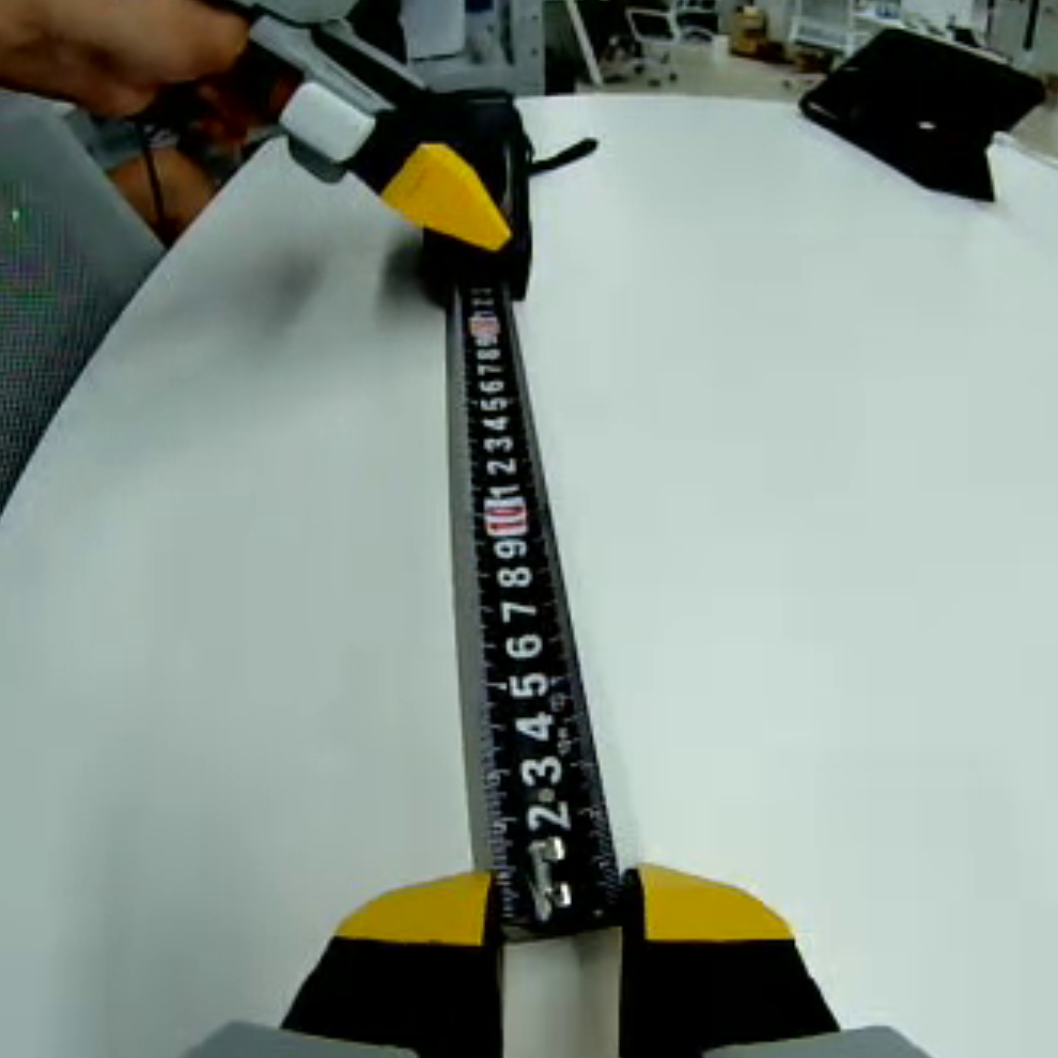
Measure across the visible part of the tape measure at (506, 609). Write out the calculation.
Actual span ≈ 2.3 cm
Endpoints: (464, 618), (561, 599)
Apparent span = √((561 − 464)² + (618 − 599)²) = 99 px
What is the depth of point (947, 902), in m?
0.12
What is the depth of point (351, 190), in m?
0.38
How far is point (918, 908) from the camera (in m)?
0.12
